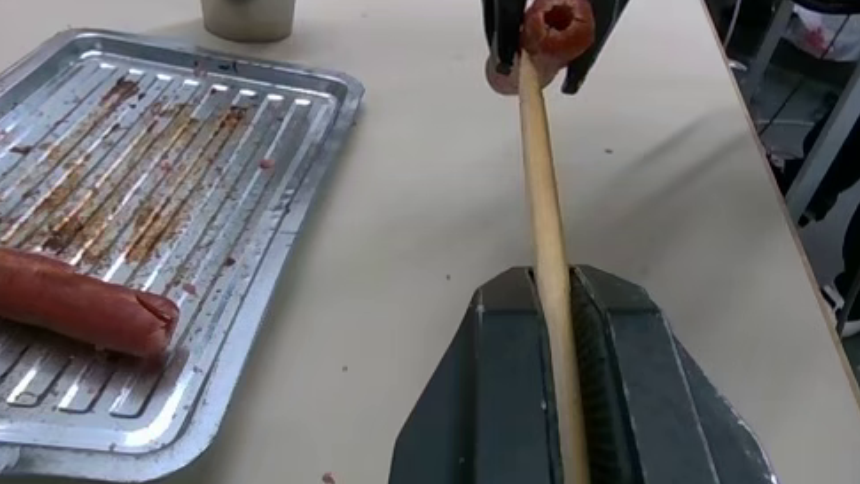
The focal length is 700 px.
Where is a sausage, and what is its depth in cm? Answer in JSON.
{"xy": [38, 289], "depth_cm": 18.6}
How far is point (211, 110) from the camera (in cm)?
30.5
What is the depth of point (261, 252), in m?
0.234
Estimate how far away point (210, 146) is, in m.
0.283
